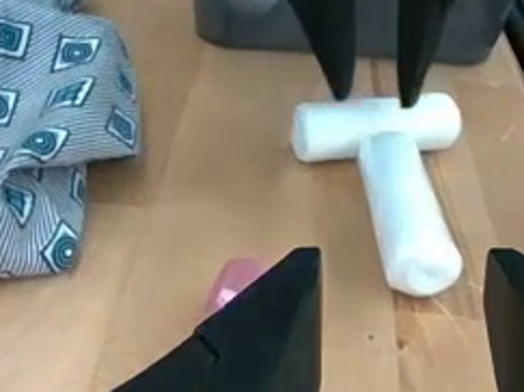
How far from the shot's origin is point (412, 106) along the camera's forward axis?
296 millimetres

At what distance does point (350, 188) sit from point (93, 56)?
0.371 feet

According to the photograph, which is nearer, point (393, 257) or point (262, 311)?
point (262, 311)

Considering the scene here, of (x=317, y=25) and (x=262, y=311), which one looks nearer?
(x=262, y=311)

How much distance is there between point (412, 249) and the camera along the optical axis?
0.237 m

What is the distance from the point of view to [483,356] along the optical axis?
22.4 centimetres

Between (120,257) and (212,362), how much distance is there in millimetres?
185

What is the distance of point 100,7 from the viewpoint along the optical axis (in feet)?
1.313

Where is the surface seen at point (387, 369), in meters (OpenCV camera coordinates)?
(0.039, 0.054, 0.218)

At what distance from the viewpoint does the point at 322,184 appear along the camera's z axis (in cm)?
28.8

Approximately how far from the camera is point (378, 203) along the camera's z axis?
26.2 cm

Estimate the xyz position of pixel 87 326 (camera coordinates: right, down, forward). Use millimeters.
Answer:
(-54, 40, 227)

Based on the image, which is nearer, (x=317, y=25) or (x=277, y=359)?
(x=277, y=359)

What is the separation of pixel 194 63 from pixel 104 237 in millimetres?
131

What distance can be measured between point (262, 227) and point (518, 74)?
0.637 feet

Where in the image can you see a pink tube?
[236, 280]

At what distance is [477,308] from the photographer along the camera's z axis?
0.785 feet

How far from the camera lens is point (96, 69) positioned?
26.7 centimetres
